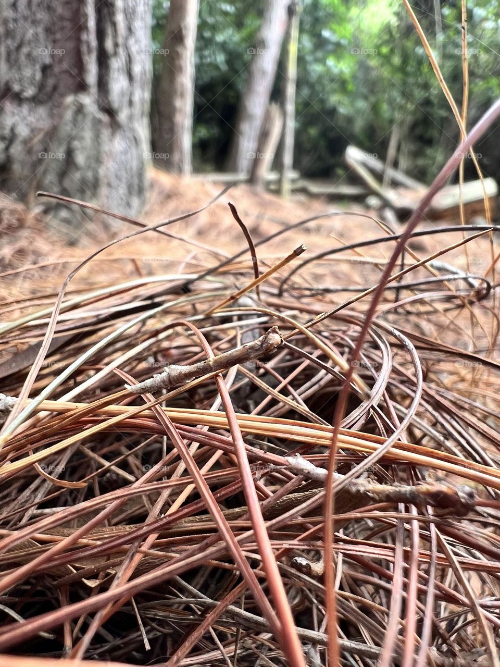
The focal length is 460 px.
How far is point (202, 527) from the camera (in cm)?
9.0
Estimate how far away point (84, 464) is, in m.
0.117
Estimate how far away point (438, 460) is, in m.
0.091
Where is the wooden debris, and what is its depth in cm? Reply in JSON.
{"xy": [211, 364], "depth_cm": 9.0}
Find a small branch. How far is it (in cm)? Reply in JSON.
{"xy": [395, 492], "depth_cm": 7.5}
